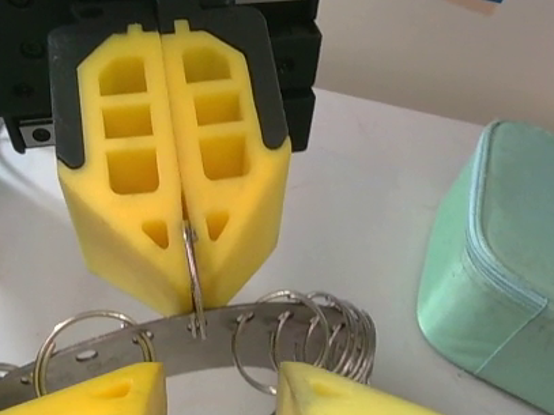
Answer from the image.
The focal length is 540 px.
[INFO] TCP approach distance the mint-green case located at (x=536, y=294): 19.6 cm
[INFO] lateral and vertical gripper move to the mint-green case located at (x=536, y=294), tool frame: right by 19.3 cm, down by 12.6 cm
